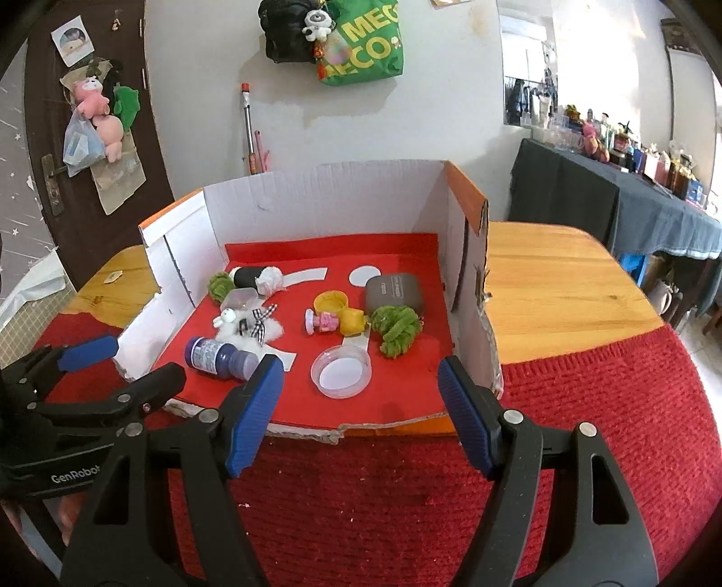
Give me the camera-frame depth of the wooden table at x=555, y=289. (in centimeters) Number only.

24.6

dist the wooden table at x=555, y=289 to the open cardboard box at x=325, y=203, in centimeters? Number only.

26.3

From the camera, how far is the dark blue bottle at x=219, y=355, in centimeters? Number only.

17.5

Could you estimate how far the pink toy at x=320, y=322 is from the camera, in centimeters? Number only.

21.6

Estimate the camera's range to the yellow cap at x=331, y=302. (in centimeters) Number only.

24.6

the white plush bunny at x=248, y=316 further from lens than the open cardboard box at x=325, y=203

no

